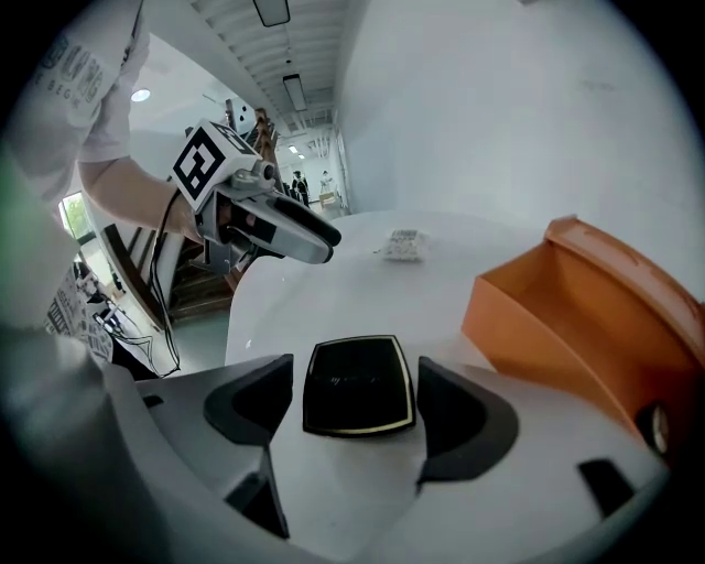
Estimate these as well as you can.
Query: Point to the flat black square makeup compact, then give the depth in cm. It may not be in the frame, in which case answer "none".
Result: (359, 394), 9.2 centimetres
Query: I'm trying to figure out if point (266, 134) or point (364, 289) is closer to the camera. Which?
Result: Point (364, 289)
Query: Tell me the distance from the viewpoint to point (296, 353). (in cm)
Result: 14.8 centimetres
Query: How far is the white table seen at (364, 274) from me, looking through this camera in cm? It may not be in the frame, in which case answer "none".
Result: 23.7 centimetres
